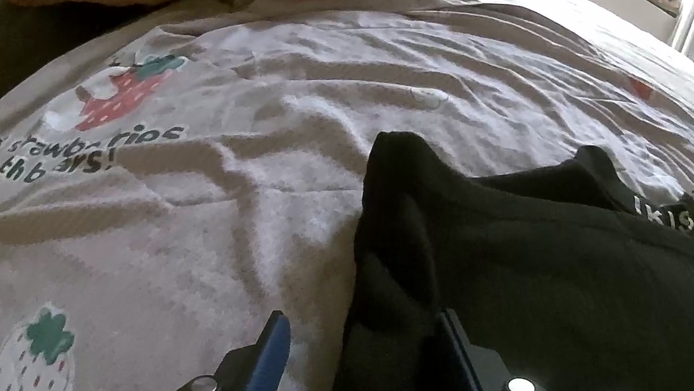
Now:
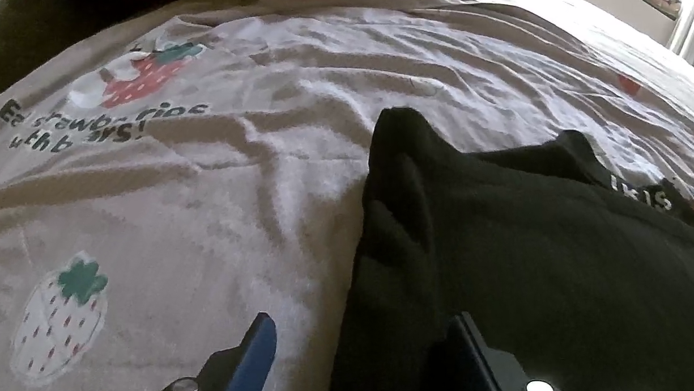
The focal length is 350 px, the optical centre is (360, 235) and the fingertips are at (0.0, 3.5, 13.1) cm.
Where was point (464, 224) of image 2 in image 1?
[474, 272]
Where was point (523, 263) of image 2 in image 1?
[546, 318]
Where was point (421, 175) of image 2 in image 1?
[423, 212]
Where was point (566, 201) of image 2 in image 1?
[588, 234]
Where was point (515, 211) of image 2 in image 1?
[535, 251]
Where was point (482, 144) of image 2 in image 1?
[493, 165]
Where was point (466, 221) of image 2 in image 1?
[477, 268]
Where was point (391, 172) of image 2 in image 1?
[389, 204]
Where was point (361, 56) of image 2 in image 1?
[354, 65]
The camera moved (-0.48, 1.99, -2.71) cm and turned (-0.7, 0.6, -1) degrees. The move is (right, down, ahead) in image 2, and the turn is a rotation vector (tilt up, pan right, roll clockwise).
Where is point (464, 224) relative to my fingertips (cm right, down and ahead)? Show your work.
In image 1: (474, 272)
Lens distortion: small
Corrected for the turn = (474, 272) rotated by (0.7, -0.6, 1) degrees = (469, 270)
Disparity in y = 270 − 224 = 46 px
Pixels from centre = 270 − 235 = 35 px
Depth = (focal length × move down − pixels from centre × move ahead) / disparity = (350 × 1.99 − 35 × (-2.71)) / 46 = (696.5 − (-94.85)) / 46 = 791.35 / 46 = 17.2 cm
Right of the camera ≈ 5.3 cm
Down from the camera ≈ -0.6 cm
Offset = (right, down, depth) − fingertips = (5.3, -0.6, 17.2) − (0.0, 3.5, 13.1) = (5.3, -4.1, 4.1) cm
Between the fingers? no
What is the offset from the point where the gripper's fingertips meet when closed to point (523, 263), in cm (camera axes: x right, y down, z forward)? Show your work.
In image 1: (546, 318)
Lens distortion: too large to triangulate
Depth by eye ≈ 14.8 cm
Right of the camera ≈ 7.5 cm
Down from the camera ≈ 1.3 cm
Offset = (right, down, depth) − fingertips = (7.5, 1.3, 14.8) − (0.0, 3.5, 13.1) = (7.5, -2.2, 1.7) cm
Between the fingers? no
